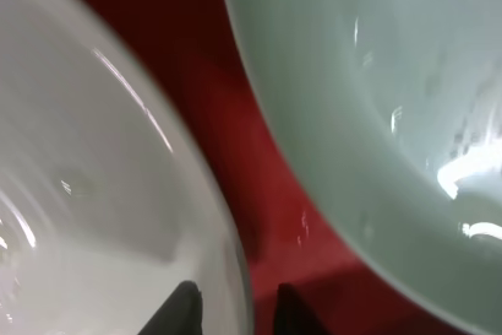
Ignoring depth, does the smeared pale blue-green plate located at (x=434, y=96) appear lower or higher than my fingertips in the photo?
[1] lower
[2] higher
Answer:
[2]
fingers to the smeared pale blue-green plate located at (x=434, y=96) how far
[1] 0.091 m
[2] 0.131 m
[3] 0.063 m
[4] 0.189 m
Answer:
[3]
